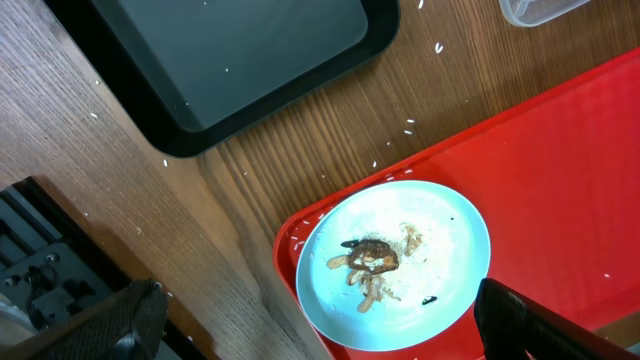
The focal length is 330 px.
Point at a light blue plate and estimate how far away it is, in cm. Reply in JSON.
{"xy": [387, 329], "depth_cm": 33.6}
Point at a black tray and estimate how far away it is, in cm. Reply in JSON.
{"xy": [183, 129], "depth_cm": 25.2}
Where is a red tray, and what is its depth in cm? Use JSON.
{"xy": [541, 164], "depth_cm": 30.4}
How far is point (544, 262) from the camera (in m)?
0.345
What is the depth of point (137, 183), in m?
0.266
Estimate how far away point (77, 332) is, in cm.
6.4
